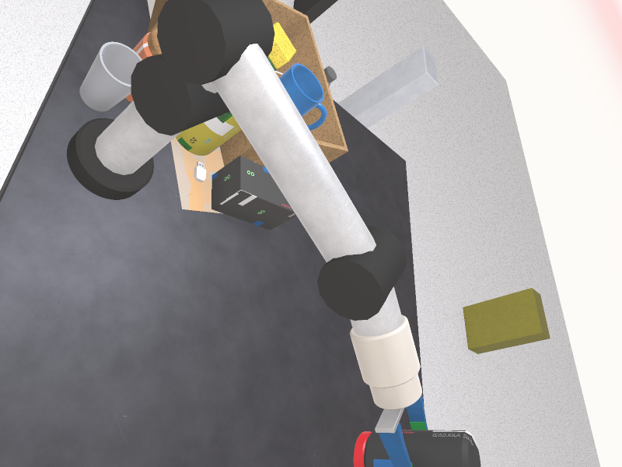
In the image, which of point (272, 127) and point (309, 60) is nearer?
point (272, 127)

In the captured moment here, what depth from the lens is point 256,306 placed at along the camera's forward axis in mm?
775

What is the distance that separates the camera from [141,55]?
674 mm

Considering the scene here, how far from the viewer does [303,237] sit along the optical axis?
92.1 centimetres

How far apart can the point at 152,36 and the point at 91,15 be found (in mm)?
154

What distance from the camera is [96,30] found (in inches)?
28.97

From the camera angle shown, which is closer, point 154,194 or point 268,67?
point 268,67

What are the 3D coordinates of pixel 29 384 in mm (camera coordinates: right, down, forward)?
(-292, 156, 510)

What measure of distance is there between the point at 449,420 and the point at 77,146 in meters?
2.48

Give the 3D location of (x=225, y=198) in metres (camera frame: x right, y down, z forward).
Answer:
(-0.131, -0.054, 0.755)

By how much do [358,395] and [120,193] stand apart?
21.00 inches

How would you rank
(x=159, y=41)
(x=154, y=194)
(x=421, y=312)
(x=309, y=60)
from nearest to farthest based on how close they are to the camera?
(x=159, y=41)
(x=154, y=194)
(x=309, y=60)
(x=421, y=312)

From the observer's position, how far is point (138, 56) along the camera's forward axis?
0.67 metres

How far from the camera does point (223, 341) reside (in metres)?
0.71

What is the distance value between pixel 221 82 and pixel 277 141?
8.0cm

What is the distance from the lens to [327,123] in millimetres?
934

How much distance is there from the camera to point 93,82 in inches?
25.40

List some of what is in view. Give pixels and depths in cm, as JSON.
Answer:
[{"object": "USB stick", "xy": [200, 172], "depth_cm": 77.4}, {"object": "cup", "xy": [103, 82], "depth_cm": 63.6}, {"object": "box", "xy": [249, 194], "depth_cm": 74.5}]
